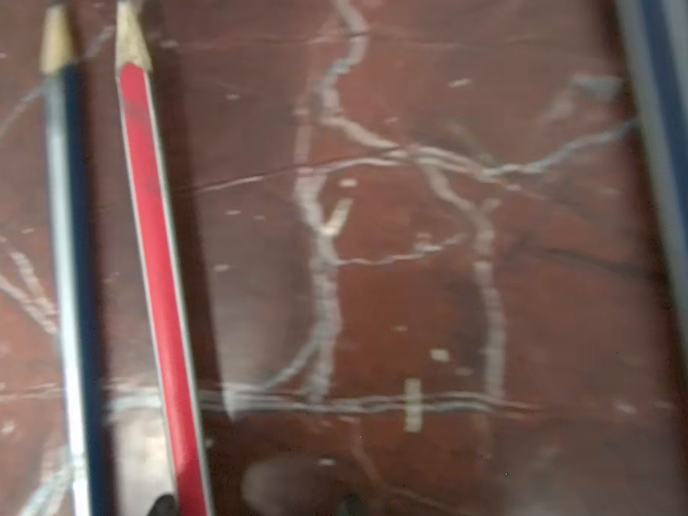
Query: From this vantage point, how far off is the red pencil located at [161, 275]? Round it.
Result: ~10 centimeters
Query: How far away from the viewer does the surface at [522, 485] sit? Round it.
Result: ~10 centimeters
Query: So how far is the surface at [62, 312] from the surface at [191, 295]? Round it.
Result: ~3 centimeters
